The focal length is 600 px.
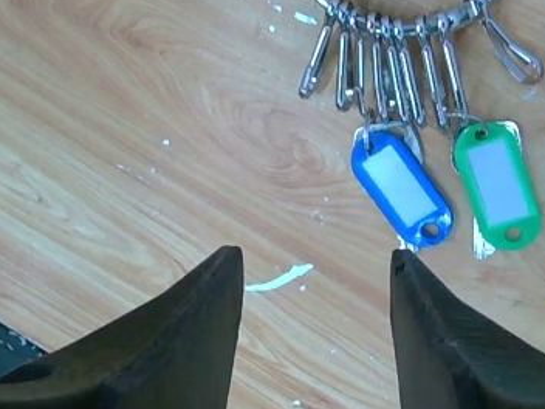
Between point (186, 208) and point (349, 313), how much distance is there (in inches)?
3.21

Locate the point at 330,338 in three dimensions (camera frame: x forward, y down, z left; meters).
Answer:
(0.259, 0.057, -0.025)

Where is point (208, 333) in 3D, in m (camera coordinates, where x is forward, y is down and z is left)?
(0.111, 0.023, 0.011)

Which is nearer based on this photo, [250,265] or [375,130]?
[375,130]

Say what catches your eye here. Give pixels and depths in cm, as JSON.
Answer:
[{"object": "blue tag", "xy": [401, 186], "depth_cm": 21.8}, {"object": "green tag", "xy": [496, 180], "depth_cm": 20.5}]

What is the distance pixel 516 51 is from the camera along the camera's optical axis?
18.2 centimetres

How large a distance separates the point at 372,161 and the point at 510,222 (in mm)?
54

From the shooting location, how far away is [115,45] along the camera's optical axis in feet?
0.81

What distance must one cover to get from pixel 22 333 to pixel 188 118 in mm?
158

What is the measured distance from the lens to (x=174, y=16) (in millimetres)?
233

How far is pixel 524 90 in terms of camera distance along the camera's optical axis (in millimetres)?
196

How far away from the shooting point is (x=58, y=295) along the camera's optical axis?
0.31m

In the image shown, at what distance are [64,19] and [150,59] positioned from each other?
4.1 centimetres

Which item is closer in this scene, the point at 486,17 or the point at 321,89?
the point at 486,17

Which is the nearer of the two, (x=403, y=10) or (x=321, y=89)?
(x=403, y=10)

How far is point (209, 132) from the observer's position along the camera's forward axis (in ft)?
0.80

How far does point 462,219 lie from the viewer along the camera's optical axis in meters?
0.22

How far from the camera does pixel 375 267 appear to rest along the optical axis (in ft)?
0.78
